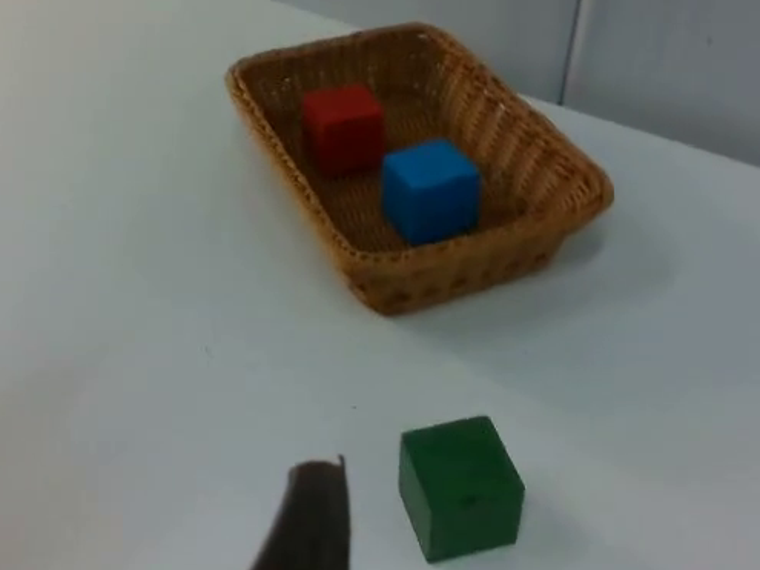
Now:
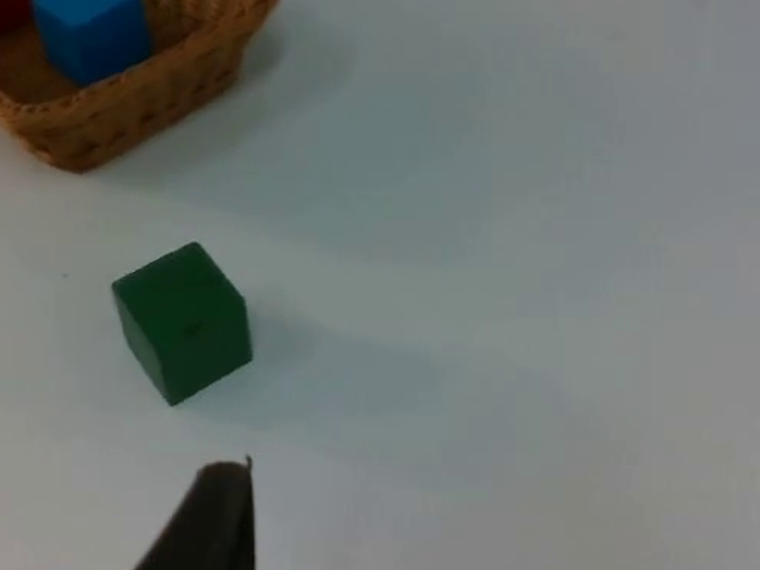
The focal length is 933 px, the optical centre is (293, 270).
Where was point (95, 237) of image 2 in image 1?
[389, 380]
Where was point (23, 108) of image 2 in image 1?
[358, 254]
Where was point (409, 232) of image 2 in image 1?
[700, 458]
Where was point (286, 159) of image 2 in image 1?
[584, 350]
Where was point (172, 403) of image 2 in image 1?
[430, 560]
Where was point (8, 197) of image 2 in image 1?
[321, 324]
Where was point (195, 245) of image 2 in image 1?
[486, 419]
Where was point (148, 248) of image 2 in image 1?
[435, 403]
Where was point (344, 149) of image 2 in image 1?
[646, 356]
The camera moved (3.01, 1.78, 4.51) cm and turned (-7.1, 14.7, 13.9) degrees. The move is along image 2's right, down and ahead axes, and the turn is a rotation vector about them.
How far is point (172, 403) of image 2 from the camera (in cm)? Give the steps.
Same point in image 1: (430, 560)
Lens distortion: small
Without the rotation = (430, 560) rotated by (7.1, -14.7, -13.9) degrees = (240, 424)
Disparity in x = 240 - 172 = 68 px
Pixels from centre = 240 - 293 = -53 px
Depth = (focal length * move right - pixels from centre * move ahead) / disparity = (933 * 3.01 - (-53) * 4.51) / 68 = (2808.33 - (-239.03)) / 68 = 3047.36 / 68 = 44.8 cm
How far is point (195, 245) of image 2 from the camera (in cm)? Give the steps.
Same point in image 1: (486, 419)
Lens distortion: small
Without the rotation = (486, 419) rotated by (7.1, -14.7, -13.9) degrees = (260, 280)
Disparity in x = 260 - 195 = 65 px
Pixels from centre = 260 - 293 = -33 px
Depth = (focal length * move right - pixels from centre * move ahead) / disparity = (933 * 3.01 - (-33) * 4.51) / 65 = (2808.33 - (-148.83)) / 65 = 2957.16 / 65 = 45.5 cm
